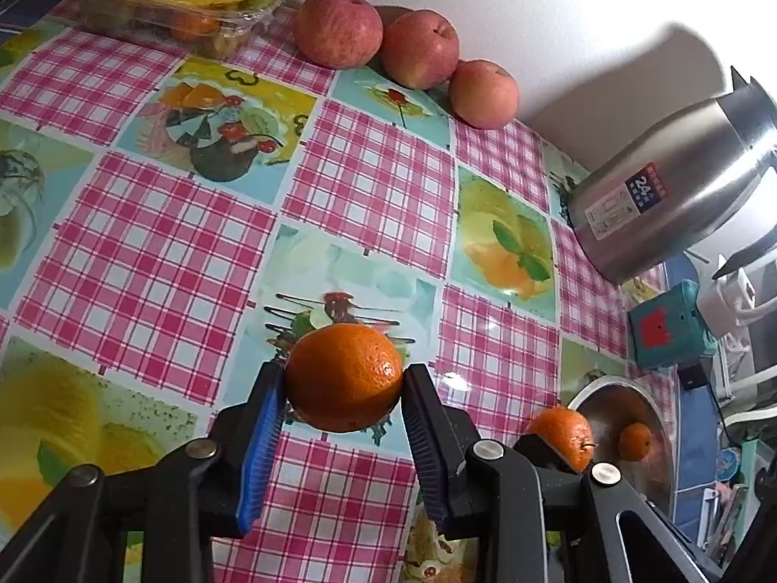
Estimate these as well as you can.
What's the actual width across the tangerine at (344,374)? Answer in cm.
3.4 cm
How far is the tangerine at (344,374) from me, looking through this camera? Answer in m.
0.108 m
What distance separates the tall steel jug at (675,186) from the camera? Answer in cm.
26.7 cm
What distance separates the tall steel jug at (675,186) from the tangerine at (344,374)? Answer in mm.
360 mm
